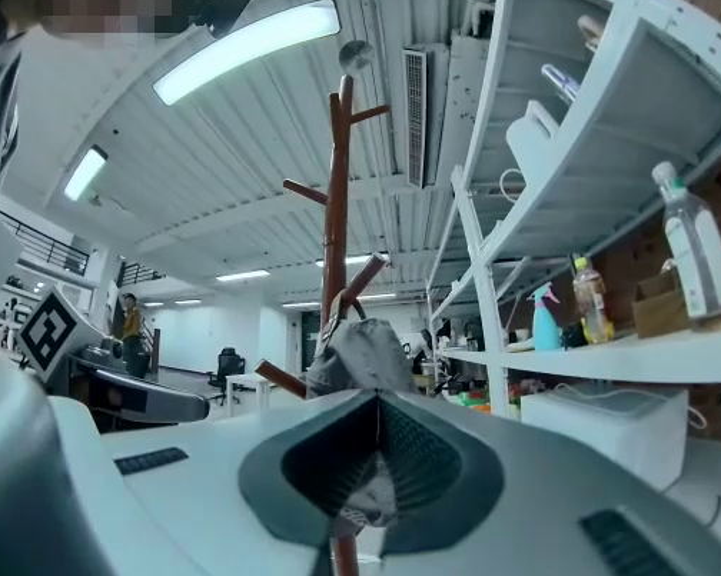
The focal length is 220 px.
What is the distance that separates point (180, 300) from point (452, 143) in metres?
6.697

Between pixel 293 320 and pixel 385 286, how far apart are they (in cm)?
239.3

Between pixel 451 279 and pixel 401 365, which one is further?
pixel 451 279

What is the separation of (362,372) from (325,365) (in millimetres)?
46

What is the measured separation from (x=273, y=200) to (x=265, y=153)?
0.678 metres

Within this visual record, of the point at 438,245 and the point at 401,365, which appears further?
the point at 438,245

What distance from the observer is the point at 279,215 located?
9.440ft

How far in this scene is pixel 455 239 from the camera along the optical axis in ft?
4.960

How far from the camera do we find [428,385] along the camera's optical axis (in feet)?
8.118

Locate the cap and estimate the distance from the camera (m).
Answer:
[362,352], 0.177 m

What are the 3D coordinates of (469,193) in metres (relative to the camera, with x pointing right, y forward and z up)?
(0.545, 0.951, 0.477)

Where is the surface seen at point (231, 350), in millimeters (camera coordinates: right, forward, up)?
(-2950, 4461, -1425)

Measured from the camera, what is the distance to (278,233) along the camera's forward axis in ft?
10.926

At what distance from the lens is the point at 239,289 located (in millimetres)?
5005

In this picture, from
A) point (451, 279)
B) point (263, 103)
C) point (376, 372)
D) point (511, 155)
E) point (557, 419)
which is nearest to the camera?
point (376, 372)

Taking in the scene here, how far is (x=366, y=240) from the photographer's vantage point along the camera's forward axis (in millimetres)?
3653

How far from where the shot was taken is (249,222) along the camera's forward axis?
2982 mm

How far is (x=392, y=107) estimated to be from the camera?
1.460m
